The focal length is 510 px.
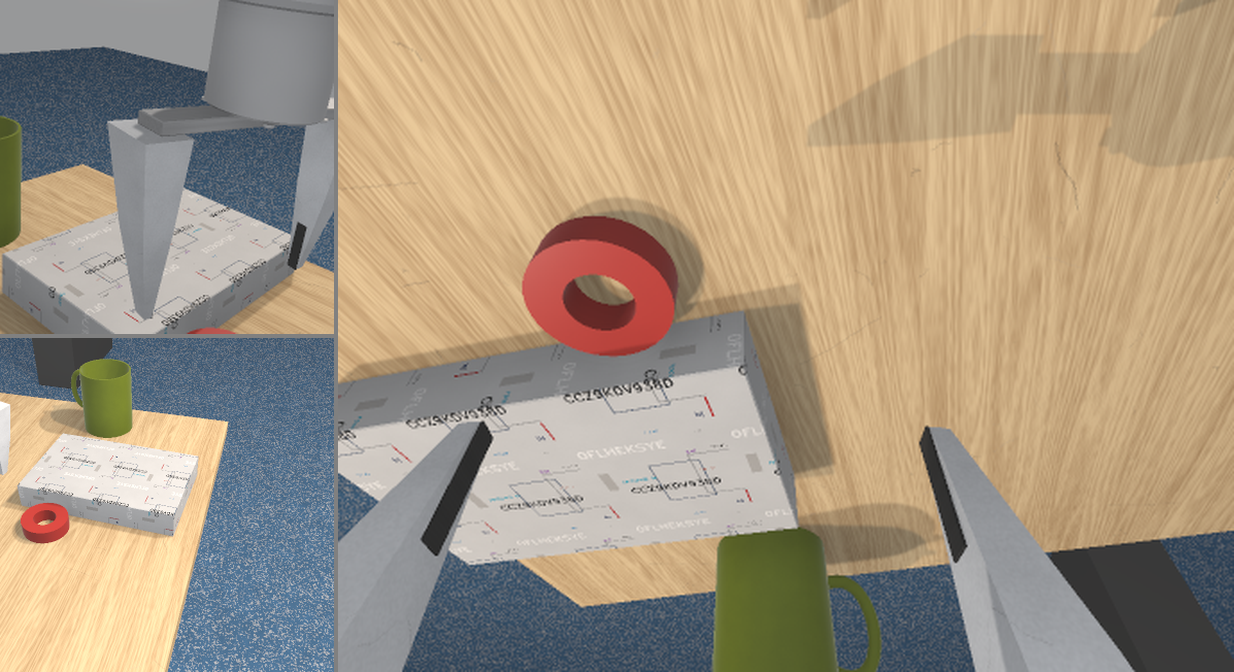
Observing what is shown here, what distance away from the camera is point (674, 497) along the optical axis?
29.4 cm

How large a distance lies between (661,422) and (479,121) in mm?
149

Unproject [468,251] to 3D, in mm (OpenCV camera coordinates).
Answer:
(-144, -37, 217)

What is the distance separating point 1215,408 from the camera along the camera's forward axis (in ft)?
1.083

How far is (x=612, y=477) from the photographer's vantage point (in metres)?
0.277

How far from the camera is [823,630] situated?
36.4 cm

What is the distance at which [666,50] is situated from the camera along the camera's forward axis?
17.1 cm

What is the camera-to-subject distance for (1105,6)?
17.6 cm

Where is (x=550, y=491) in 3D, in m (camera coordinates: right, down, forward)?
(-0.139, 0.090, 0.282)

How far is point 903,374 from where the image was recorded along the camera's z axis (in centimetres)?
29.2

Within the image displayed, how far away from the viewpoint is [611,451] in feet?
0.852

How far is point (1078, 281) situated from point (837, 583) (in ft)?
0.970

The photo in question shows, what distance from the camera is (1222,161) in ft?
0.713

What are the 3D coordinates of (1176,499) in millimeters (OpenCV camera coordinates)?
(288, 124, 406)
